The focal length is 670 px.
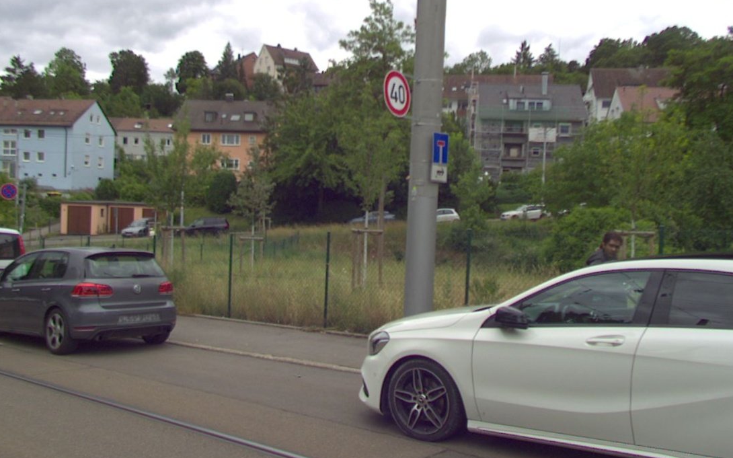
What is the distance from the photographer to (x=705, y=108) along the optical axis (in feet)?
155

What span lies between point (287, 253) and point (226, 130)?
4068cm

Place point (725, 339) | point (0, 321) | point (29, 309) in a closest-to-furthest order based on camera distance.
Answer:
point (725, 339) < point (29, 309) < point (0, 321)

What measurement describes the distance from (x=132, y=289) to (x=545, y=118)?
75639mm

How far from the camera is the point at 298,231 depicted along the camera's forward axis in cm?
4935

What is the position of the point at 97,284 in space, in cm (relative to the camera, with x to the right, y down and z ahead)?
(-361, 73, 880)

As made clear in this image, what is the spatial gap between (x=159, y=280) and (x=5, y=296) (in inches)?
85.9

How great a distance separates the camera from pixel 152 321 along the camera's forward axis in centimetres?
926

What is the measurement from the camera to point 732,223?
3741cm

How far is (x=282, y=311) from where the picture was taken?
38.8 ft

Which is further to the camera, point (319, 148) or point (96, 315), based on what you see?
point (319, 148)

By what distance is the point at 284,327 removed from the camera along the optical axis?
11538mm

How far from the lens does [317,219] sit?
194 ft

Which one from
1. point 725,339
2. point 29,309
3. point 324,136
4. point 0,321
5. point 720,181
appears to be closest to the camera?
point 725,339

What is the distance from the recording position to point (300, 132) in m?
59.7

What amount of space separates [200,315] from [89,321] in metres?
4.45

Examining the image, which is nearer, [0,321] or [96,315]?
[96,315]

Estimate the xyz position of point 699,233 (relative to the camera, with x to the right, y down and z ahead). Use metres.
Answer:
(17.97, 0.21, 37.58)

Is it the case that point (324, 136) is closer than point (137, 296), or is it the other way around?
point (137, 296)

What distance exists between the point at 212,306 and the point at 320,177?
4095 cm

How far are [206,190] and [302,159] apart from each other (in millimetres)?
35608

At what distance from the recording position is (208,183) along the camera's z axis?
16.4 metres

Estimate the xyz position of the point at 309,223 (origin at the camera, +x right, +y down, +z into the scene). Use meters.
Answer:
(-5.17, -0.48, 59.28)
